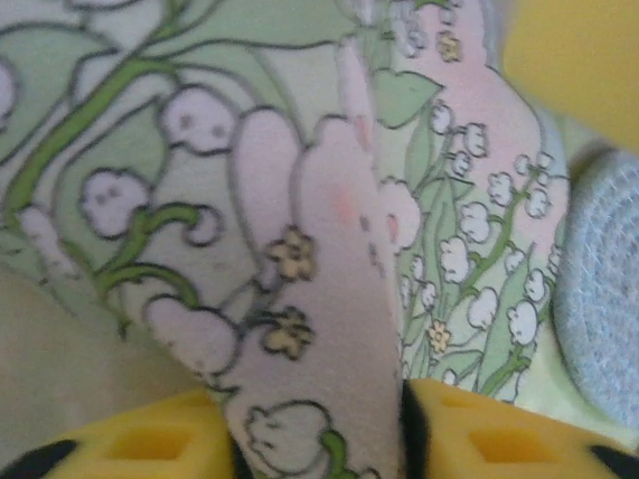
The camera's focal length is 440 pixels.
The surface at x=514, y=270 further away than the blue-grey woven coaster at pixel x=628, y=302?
no
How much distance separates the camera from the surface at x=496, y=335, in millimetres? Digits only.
127
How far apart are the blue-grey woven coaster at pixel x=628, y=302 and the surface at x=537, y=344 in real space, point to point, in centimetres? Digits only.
4.5
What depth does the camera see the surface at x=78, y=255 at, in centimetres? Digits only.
5.8
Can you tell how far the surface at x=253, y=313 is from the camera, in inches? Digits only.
2.4
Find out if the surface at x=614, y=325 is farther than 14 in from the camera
no
